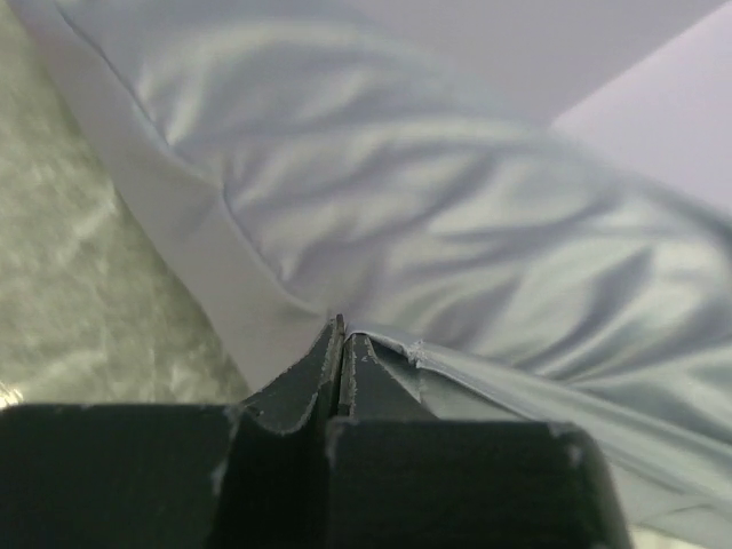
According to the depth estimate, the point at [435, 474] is 0.03 meters from the camera.
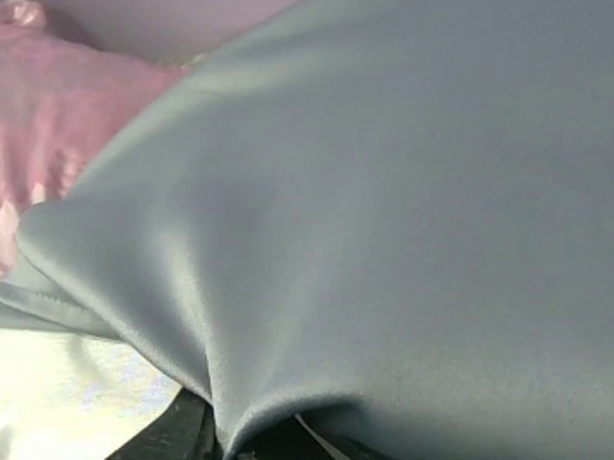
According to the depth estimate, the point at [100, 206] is 0.15 meters from the camera.
